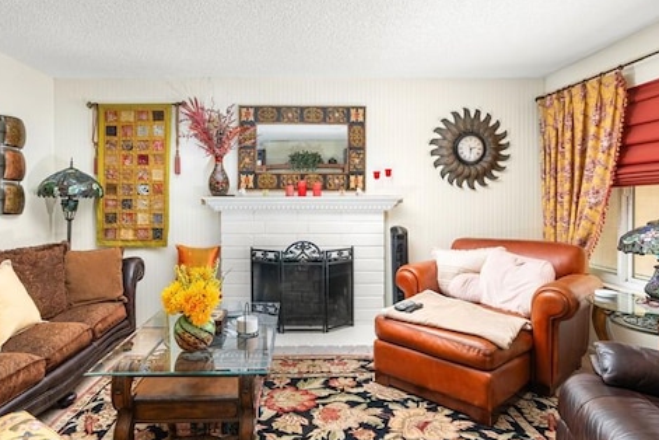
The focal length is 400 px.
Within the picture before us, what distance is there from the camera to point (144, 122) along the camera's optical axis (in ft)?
12.5

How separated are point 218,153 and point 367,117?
1.48m

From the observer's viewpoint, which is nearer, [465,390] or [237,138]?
[465,390]

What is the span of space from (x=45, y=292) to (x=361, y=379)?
7.50ft

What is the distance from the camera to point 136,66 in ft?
11.4

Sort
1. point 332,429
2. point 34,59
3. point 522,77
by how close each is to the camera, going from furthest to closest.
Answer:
1. point 522,77
2. point 34,59
3. point 332,429

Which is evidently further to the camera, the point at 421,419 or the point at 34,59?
the point at 34,59

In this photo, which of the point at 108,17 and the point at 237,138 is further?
the point at 237,138

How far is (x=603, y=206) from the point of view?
320cm

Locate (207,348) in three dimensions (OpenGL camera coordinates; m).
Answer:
(-0.64, -0.67, -2.09)

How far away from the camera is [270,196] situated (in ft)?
12.3

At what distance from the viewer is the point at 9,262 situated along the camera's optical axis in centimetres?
251

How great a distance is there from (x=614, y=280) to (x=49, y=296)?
14.1 feet

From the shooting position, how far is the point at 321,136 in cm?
393

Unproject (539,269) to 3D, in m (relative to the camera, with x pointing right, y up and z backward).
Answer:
(1.45, -0.34, -2.91)

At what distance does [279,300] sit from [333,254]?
67 cm

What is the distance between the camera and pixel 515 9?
2529mm

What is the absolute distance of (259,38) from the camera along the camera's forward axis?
2.89 m

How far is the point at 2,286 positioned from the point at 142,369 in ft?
3.88

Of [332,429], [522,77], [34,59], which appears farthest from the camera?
[522,77]

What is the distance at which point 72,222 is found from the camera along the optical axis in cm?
377

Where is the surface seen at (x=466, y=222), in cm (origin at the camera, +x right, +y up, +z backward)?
(134, -2, -409)

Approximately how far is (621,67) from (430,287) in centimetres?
209
